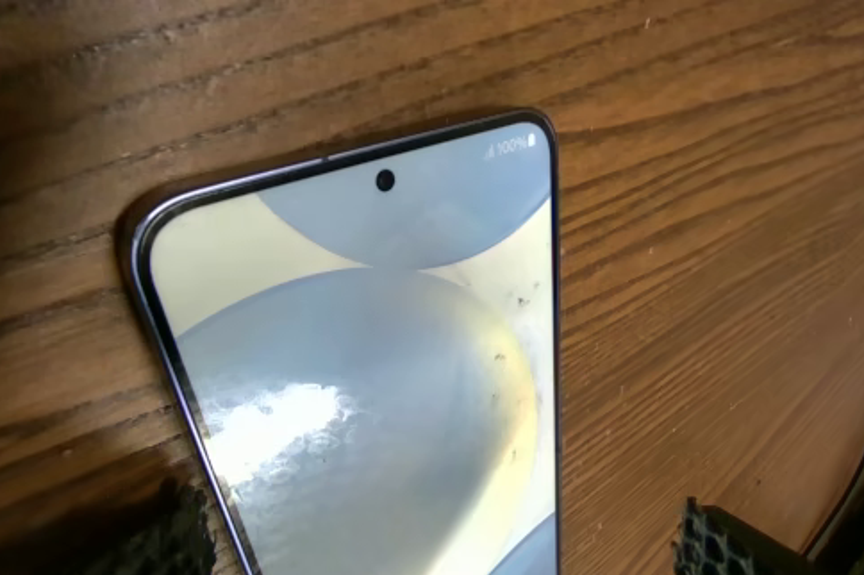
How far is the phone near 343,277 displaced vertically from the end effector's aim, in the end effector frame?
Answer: Up: 3.7 cm
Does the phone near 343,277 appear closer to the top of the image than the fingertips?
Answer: Yes
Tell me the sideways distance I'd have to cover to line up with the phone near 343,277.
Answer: Left: 1.6 cm
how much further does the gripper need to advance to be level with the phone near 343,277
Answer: About 1.9 cm
